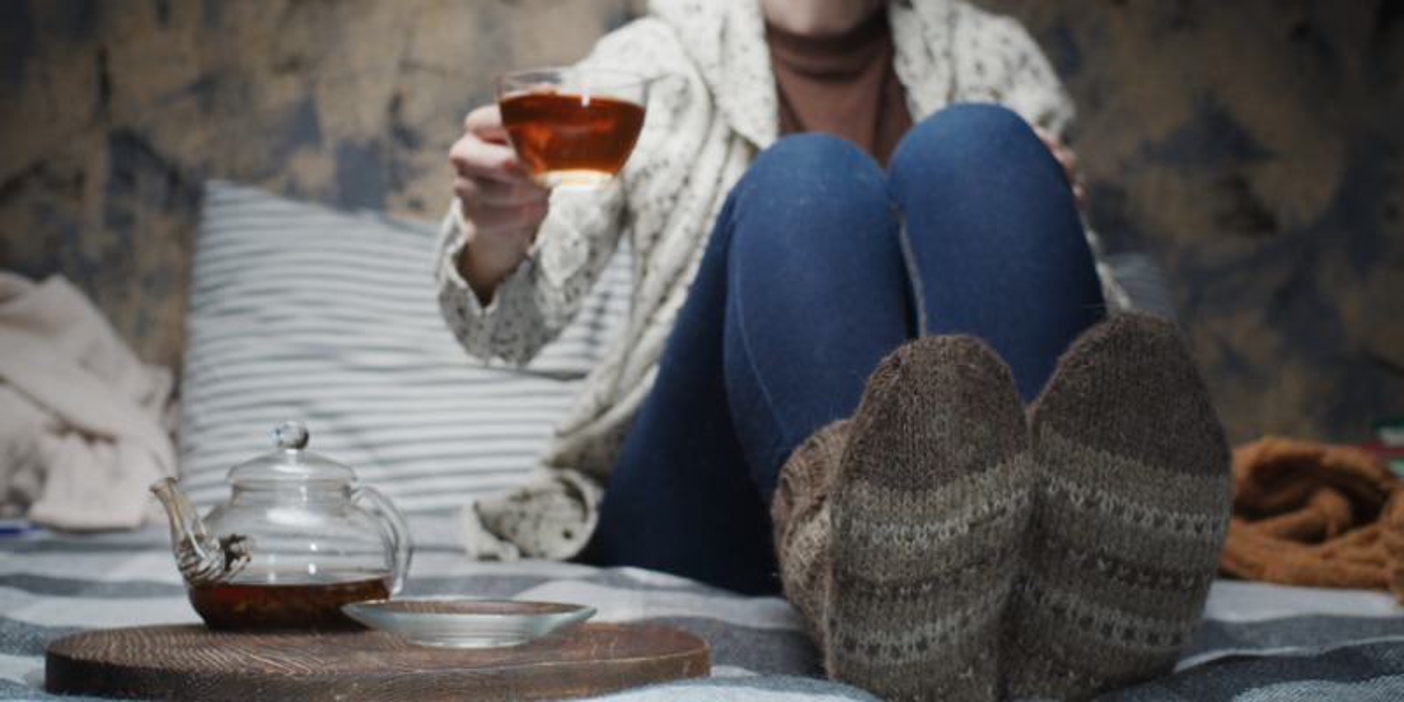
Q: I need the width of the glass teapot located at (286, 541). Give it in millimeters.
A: 158 mm.
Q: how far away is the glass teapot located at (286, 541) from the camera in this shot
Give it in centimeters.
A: 142.7 cm.
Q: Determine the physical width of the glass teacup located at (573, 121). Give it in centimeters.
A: 10.0 cm.
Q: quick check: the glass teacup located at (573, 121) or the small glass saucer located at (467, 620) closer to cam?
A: The small glass saucer.
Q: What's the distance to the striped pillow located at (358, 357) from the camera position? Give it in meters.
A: 2.676 m.
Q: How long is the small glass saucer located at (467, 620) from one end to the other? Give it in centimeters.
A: 15.5 cm.
